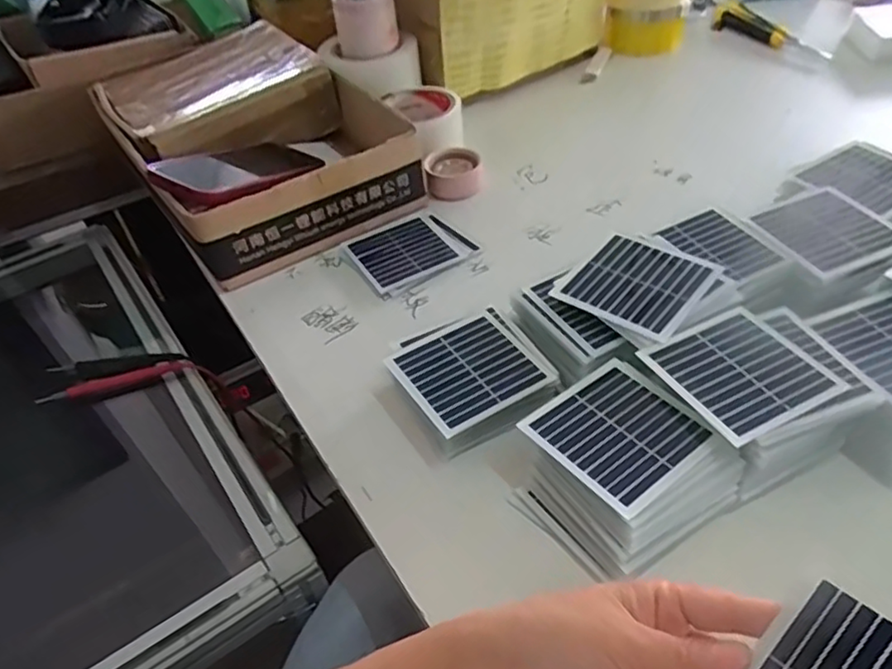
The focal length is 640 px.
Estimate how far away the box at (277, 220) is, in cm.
67.8
